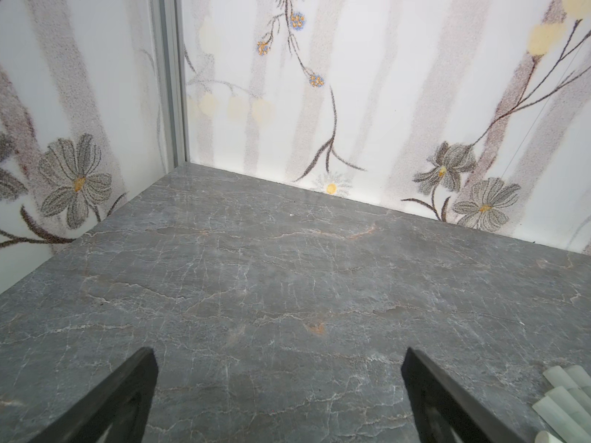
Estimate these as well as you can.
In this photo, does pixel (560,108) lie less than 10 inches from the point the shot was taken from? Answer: No.
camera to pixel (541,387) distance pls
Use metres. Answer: Its depth is about 0.239 metres.
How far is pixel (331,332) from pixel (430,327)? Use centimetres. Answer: roughly 10.9 centimetres
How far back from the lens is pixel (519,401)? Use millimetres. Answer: Approximately 224 millimetres.
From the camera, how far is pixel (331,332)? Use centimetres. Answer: Roughly 24.0 centimetres from the viewpoint.
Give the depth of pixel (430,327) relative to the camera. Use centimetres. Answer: About 26.7 centimetres from the camera.
